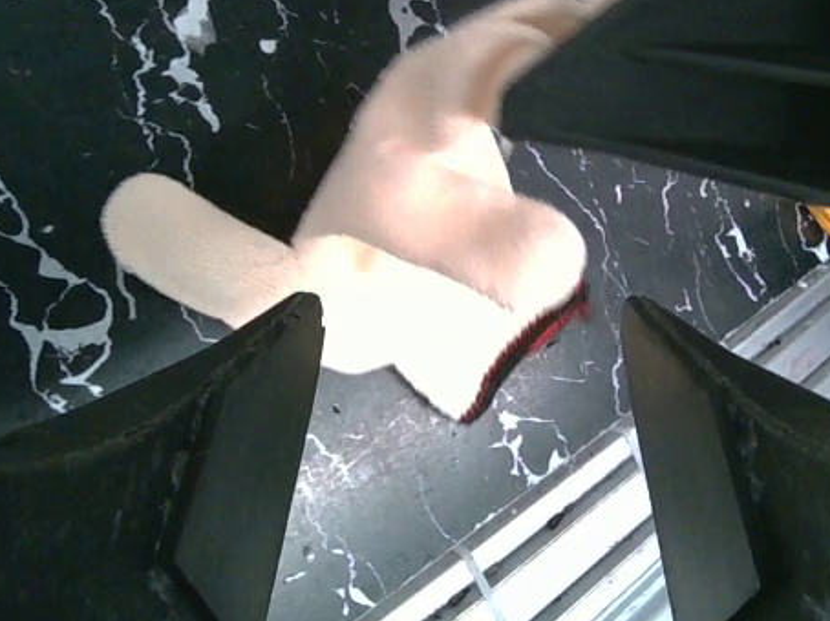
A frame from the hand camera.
> How far should I advance the hand so its fingertips are level with the glove near column 485, row 278 in cm? Digits only.
2.3
> What lateral offset do the fingertips have to make up to be aligned with the glove near column 485, row 278 in cm?
right 0.3
